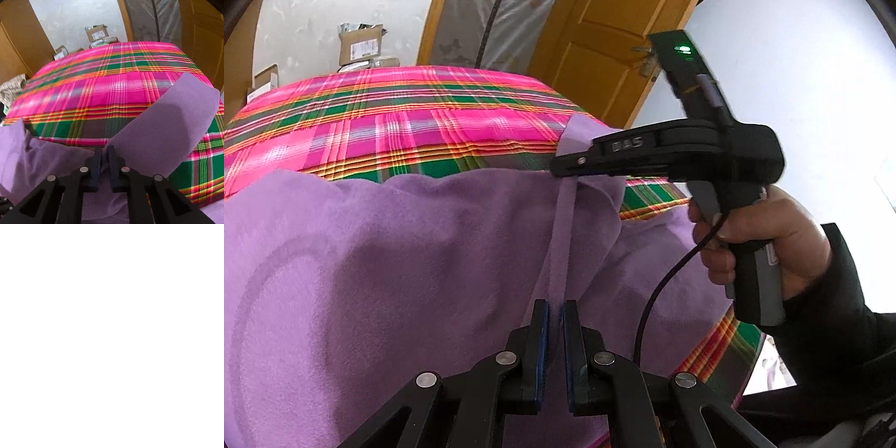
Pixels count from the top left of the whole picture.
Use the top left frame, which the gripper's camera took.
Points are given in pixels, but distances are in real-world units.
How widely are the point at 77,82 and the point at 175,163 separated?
0.279 m

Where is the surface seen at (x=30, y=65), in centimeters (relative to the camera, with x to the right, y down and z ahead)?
(-81.0, -50.6, 75.0)

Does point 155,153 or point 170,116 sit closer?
point 155,153

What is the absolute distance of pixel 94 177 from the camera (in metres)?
0.068

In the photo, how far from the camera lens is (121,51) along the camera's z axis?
1.156 feet

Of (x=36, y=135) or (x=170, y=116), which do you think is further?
(x=36, y=135)

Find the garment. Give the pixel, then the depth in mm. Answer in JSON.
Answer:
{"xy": [166, 124], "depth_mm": 134}

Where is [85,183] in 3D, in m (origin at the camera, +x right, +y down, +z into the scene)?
(-0.018, 0.051, 0.061)

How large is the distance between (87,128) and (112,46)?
1.298ft

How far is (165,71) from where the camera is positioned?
0.227 metres

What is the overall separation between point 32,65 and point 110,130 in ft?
3.788

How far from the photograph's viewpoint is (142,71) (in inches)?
9.46

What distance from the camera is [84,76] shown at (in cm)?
28.4

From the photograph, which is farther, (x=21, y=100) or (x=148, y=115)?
(x=21, y=100)

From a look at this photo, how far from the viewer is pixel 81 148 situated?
0.136 metres

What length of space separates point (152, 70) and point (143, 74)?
0.031 meters

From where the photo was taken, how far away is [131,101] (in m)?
0.188

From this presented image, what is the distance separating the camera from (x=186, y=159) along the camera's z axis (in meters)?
0.107
